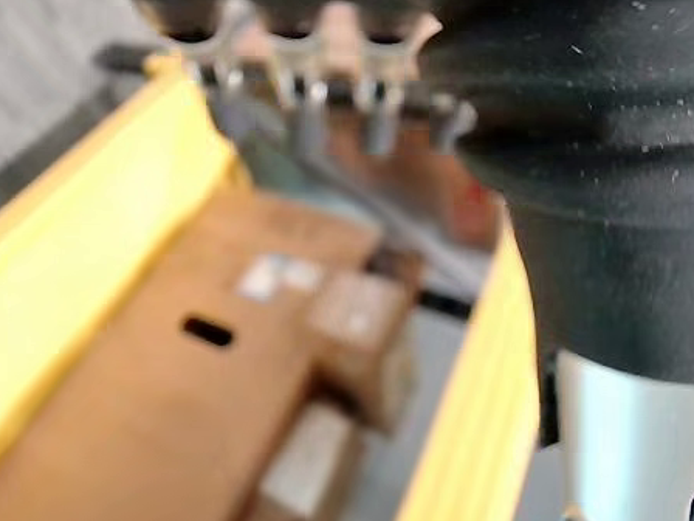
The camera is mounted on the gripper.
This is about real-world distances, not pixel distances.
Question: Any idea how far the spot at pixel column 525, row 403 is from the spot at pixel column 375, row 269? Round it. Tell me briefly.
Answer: Just about 32 centimeters.

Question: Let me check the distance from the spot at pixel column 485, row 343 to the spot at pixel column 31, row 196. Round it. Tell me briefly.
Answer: About 50 centimeters, straight-line.

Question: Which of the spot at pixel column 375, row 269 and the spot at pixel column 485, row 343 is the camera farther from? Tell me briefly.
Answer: Looks like the spot at pixel column 375, row 269.

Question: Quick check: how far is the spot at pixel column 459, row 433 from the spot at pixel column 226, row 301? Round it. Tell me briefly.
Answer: roughly 36 centimeters

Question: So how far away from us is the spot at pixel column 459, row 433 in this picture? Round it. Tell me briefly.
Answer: Around 30 centimeters.

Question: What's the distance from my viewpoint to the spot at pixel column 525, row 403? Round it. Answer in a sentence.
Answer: That's 31 centimeters.

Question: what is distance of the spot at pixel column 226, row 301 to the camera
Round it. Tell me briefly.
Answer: Looks like 58 centimeters.

